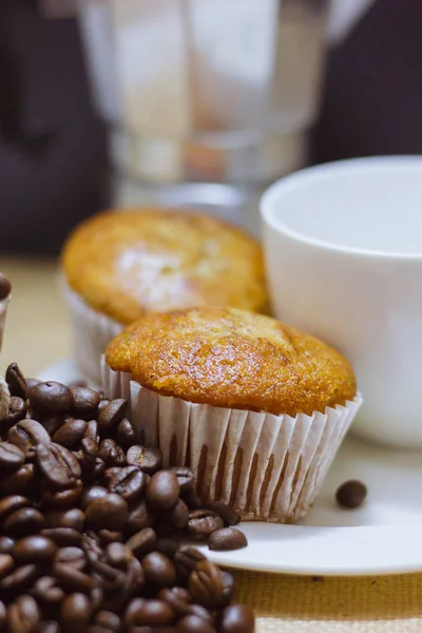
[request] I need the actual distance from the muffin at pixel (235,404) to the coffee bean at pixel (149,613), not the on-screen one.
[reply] 59 millimetres
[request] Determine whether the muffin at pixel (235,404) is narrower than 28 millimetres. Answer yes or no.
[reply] No
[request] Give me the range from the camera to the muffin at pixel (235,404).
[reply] 317 millimetres
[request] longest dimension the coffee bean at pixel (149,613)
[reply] 11 millimetres
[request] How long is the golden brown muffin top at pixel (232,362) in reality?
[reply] 64 millimetres
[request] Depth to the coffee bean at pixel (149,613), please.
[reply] 285 millimetres
